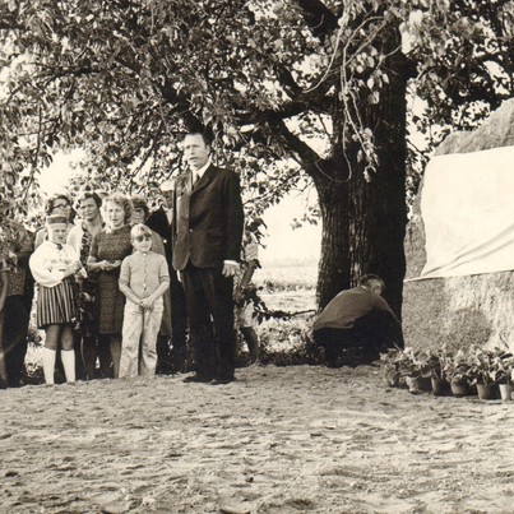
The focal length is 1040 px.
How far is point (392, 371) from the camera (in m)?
8.484
